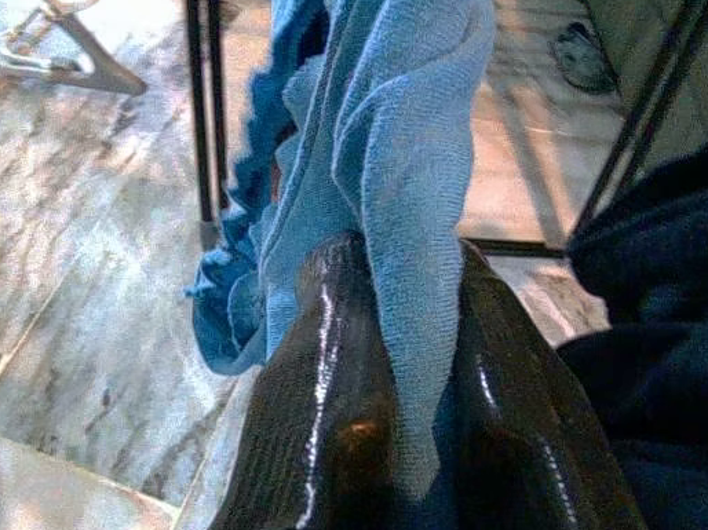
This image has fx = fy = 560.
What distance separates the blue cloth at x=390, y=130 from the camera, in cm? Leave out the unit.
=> 6.8
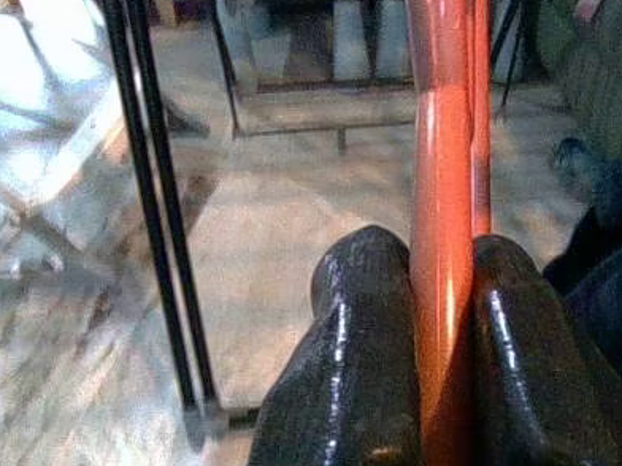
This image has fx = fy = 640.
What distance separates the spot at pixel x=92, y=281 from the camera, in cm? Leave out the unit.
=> 104.0
